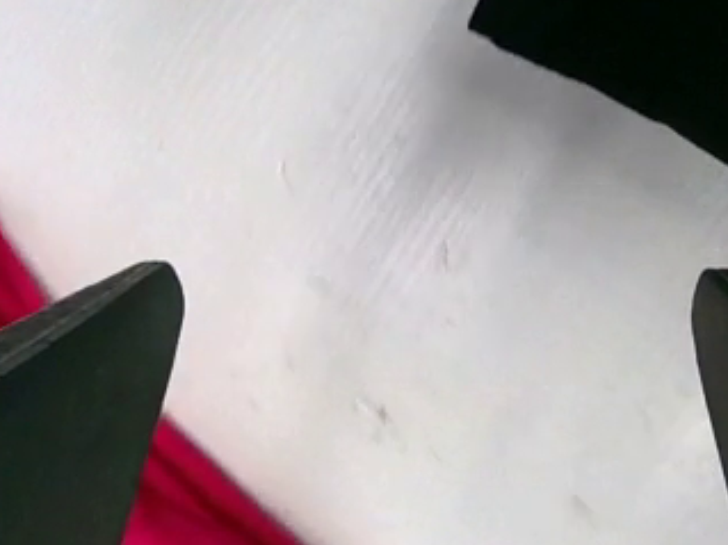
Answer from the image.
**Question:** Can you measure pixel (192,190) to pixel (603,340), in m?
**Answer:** 0.138 m.

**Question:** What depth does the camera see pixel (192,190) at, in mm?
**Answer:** 293 mm.

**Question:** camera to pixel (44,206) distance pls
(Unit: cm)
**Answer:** 30.8 cm.

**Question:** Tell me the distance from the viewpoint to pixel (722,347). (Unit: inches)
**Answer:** 5.1 in.

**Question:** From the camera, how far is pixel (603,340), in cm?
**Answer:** 27.3 cm.

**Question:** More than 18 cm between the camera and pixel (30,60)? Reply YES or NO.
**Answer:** YES.

